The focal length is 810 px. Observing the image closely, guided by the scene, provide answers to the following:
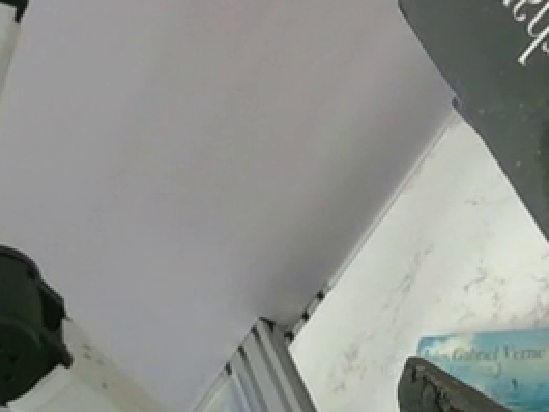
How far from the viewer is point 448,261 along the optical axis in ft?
2.393

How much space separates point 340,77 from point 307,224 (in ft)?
0.558

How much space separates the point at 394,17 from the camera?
2.735 feet

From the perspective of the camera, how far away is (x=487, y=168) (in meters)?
0.738

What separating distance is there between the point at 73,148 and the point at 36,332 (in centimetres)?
35.4

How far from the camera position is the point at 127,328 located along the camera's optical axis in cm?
91.4

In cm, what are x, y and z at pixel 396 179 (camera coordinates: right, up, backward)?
(12.2, 2.6, -85.2)

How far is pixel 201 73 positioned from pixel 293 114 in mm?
108

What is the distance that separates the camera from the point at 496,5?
0.482ft

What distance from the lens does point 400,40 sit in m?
0.847

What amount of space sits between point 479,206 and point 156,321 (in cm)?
39.0

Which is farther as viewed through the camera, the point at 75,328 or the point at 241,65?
the point at 241,65

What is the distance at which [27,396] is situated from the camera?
0.497 m

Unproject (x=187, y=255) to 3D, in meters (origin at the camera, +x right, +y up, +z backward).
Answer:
(-0.097, -0.055, -0.891)

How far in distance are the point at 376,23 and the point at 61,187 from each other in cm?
35.4

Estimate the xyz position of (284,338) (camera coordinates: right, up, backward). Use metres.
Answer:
(0.010, -0.149, -0.911)

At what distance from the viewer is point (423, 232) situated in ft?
2.538

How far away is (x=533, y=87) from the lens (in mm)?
132

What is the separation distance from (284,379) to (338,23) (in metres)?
0.367
